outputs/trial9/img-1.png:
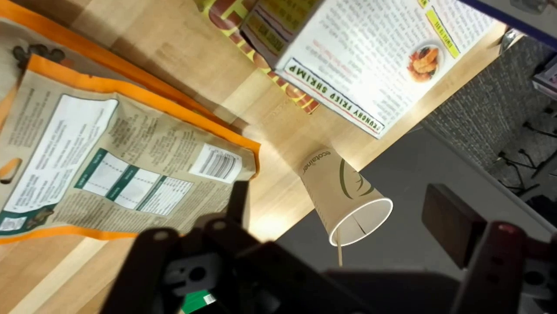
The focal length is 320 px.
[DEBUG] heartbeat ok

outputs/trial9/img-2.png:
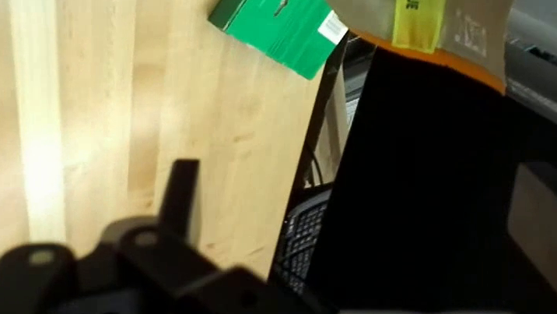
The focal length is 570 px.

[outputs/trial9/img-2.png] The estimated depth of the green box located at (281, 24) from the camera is 17.0 in.
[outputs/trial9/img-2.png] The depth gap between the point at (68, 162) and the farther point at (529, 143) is 15.5 in.
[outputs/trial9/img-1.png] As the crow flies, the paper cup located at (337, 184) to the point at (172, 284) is 11.9 in.
